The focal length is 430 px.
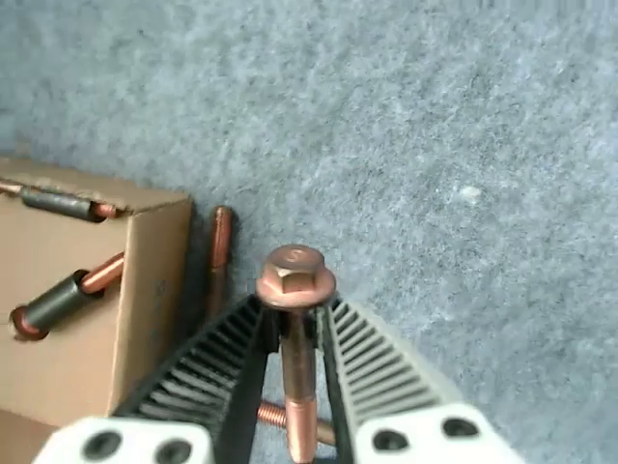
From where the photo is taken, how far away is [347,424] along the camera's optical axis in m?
0.082

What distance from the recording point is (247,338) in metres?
0.106

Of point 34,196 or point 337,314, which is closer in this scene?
point 337,314

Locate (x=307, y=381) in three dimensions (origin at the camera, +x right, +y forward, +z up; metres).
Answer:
(0.000, 0.132, -0.045)

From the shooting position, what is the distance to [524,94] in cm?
17.2

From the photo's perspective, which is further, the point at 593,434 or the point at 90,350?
the point at 90,350

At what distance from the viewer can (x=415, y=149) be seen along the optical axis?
0.600ft

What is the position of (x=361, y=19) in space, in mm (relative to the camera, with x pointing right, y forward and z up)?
(21, 174, 84)

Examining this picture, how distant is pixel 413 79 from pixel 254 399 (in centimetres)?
13.6

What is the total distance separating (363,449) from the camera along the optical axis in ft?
0.235

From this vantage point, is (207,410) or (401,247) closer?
(207,410)

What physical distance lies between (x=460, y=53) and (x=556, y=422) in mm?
169

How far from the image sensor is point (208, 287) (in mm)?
207

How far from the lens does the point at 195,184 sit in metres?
0.202

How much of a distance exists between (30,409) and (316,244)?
0.621ft

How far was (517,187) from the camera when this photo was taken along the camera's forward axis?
0.180 metres

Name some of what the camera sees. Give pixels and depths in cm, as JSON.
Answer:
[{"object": "copper bolt", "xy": [294, 278], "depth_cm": 11.5}]

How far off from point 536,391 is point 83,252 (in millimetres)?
224
